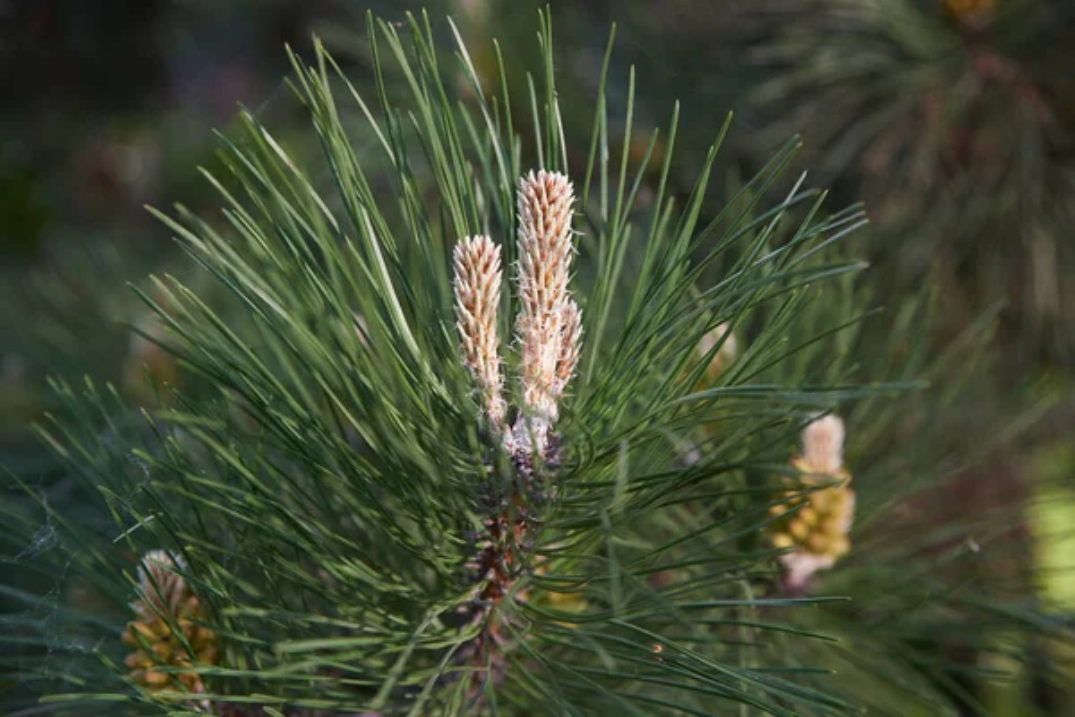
Looking at the yellow pine cone at (x=167, y=630), how wide is it? (in centimeters)
2.6 cm
How much does the yellow pine cone at (x=167, y=630) measure along its longest side? (in centimeters)
4.2 cm
What distance separates the yellow pine cone at (x=167, y=630) from the camera? (in centimeters)
43.5 cm
